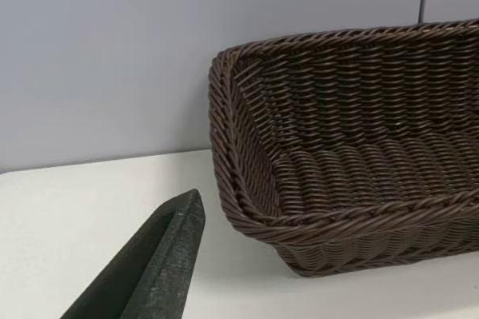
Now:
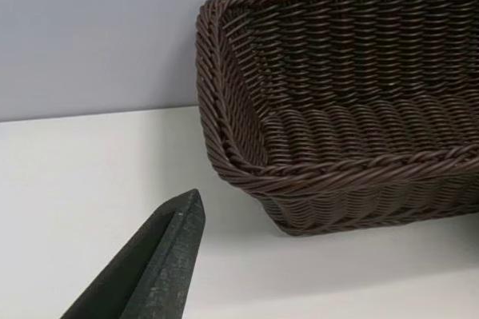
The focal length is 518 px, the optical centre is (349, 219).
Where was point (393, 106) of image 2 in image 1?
[400, 145]
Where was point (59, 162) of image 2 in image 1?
[79, 208]
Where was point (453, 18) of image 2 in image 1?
[456, 60]
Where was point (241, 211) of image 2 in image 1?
[254, 255]
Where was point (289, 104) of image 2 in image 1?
[300, 146]
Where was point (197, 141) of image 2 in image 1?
[210, 184]
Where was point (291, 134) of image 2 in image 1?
[302, 176]
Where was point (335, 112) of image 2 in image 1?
[344, 152]
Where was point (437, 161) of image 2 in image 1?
[443, 207]
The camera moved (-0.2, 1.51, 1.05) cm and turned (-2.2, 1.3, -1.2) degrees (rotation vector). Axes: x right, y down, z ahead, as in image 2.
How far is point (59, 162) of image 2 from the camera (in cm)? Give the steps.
Same point in image 1: (79, 208)
Lens distortion: small
Without the rotation = (79, 208) rotated by (2.2, -1.3, 1.2) degrees = (64, 182)
Parallax in y = 182 - 162 = 20 px
Pixels from centre = 182 - 219 = -37 px
Depth = (focal length * move down - pixels from centre * move ahead) / parallax = (518 * 1.51 - (-37) * 1.05) / 20 = (782.18 - (-38.85)) / 20 = 821.03 / 20 = 41.1 cm
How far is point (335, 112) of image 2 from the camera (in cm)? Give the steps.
Same point in image 1: (344, 152)
Lens distortion: small
Without the rotation = (344, 152) rotated by (2.2, -1.3, 1.2) degrees = (334, 131)
Parallax in y = 131 - 112 = 19 px
Pixels from centre = 131 - 219 = -88 px
Depth = (focal length * move down - pixels from centre * move ahead) / parallax = (518 * 1.51 - (-88) * 1.05) / 19 = (782.18 - (-92.4)) / 19 = 874.58 / 19 = 46.0 cm
